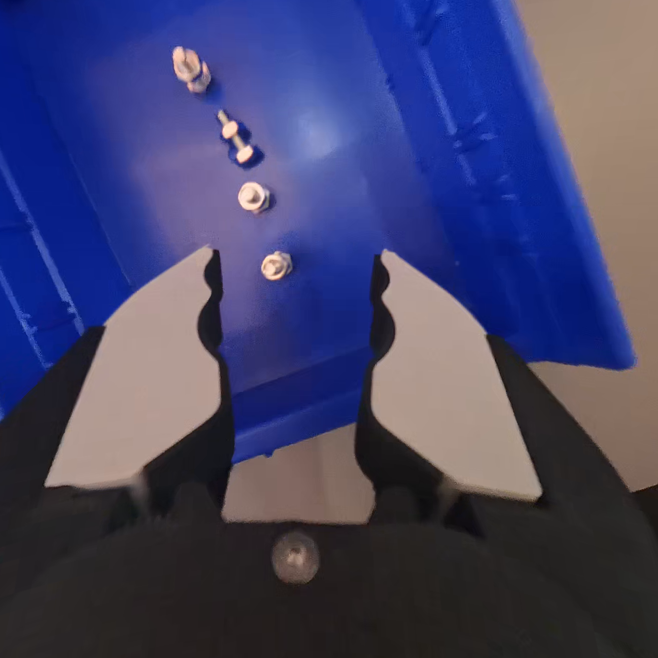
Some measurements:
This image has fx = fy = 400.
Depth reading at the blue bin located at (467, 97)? 14.0 centimetres
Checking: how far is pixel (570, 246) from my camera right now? 13.0 centimetres
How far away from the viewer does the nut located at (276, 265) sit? 20.3 centimetres
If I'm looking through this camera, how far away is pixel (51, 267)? 17.7 centimetres
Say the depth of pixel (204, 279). 10.5 centimetres
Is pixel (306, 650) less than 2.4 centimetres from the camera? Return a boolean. false
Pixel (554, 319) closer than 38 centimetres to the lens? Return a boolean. true
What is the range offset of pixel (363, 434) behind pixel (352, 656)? 3.2 centimetres
